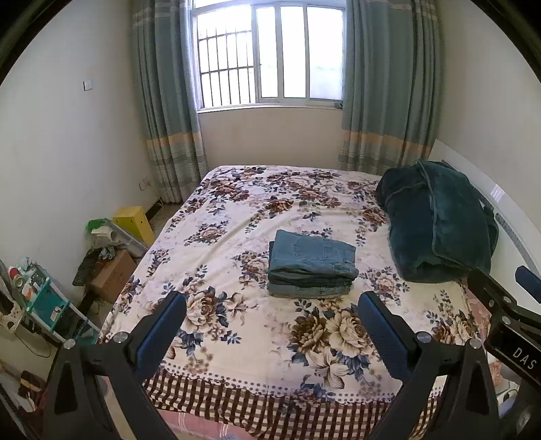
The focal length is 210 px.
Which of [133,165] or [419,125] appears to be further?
[133,165]

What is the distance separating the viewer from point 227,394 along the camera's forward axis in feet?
1.490

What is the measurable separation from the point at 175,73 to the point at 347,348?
2.153m

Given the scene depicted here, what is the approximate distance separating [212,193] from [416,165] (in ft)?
4.342

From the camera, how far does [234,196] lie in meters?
1.324

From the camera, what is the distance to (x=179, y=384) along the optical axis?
462 mm

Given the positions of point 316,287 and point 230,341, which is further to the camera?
point 316,287

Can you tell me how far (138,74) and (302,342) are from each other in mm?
2321

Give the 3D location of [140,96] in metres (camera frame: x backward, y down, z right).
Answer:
(-1.449, -1.179, -1.219)

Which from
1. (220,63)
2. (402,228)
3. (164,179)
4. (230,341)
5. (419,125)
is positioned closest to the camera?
(230,341)

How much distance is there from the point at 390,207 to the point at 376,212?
0.538 feet

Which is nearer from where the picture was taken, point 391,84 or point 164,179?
point 391,84

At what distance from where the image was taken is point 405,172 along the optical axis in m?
1.005

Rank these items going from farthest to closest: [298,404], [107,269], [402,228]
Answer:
1. [107,269]
2. [402,228]
3. [298,404]

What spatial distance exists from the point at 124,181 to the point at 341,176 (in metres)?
1.886

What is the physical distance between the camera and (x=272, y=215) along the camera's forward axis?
1.153m

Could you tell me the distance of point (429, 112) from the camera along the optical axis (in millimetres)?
1220

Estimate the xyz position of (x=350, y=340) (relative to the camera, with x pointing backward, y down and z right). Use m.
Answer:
(-0.598, 0.411, 0.278)

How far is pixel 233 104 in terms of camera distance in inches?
69.87

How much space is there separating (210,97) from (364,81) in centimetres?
142.0

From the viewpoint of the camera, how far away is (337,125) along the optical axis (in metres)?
1.588

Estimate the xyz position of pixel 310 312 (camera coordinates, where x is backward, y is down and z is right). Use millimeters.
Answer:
(-700, 332, 147)

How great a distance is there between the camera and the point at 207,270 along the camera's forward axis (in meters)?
0.858
